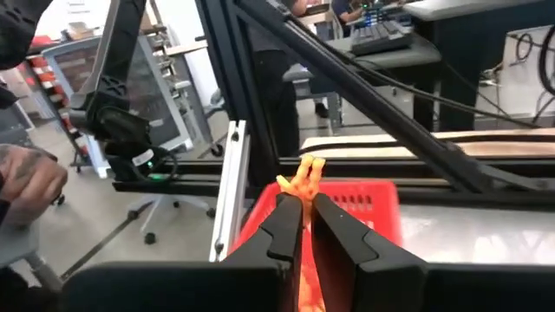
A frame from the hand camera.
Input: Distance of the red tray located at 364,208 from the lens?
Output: 235 mm
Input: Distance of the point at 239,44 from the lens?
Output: 264 mm
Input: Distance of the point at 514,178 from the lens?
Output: 241 mm
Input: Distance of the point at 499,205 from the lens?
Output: 245 mm
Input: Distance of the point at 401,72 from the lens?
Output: 615 mm
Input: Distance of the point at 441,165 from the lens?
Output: 250 mm
